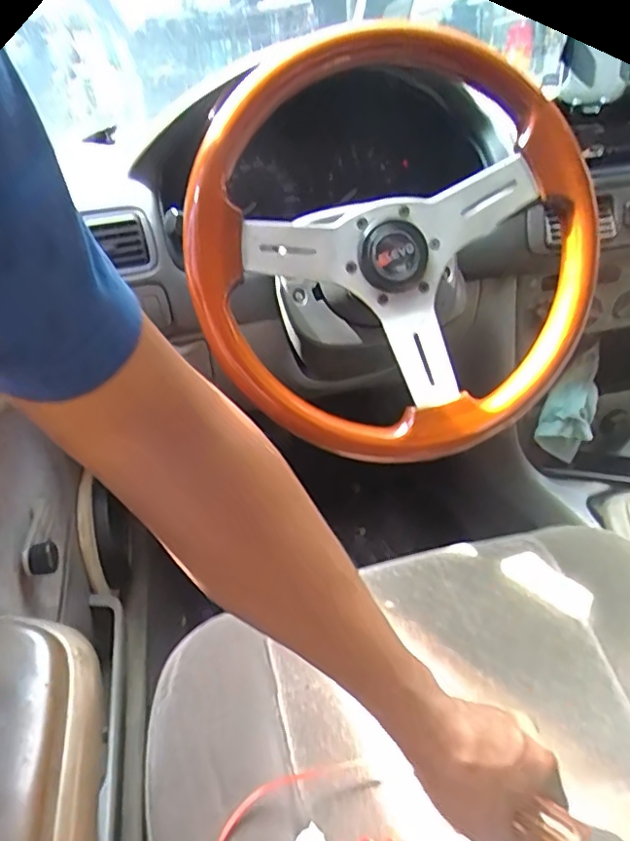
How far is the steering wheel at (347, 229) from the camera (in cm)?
44.0
